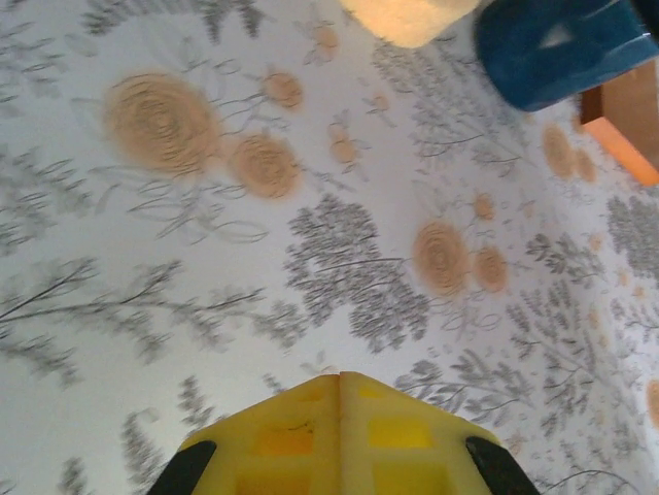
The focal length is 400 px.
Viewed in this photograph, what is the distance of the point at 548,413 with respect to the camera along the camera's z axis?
24.1 centimetres

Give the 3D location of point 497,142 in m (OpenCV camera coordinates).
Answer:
(0.111, -0.071, 0.268)

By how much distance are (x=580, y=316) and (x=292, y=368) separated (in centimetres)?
23.0

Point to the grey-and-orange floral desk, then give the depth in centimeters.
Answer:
[155, 258], 13.8 centimeters

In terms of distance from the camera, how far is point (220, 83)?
16.5 cm

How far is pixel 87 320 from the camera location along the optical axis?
12.4 centimetres

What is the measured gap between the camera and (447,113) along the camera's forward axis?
0.244 metres

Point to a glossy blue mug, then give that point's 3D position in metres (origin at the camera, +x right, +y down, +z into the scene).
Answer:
(556, 46), at (0.134, -0.121, 0.238)

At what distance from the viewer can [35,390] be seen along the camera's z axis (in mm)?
114

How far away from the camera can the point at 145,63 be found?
14.9 cm

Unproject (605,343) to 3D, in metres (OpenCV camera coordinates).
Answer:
(0.204, 0.071, 0.296)

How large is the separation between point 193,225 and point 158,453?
7.7cm

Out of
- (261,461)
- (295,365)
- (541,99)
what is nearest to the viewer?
(261,461)

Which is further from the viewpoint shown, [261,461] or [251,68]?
[251,68]

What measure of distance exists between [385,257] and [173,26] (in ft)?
0.438

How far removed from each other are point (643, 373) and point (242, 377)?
335 millimetres

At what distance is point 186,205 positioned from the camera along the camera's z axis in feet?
0.484

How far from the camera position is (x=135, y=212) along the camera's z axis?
0.450 feet

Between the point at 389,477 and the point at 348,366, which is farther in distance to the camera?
the point at 348,366

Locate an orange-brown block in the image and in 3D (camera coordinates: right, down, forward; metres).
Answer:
[624, 129], at (0.260, -0.106, 0.355)
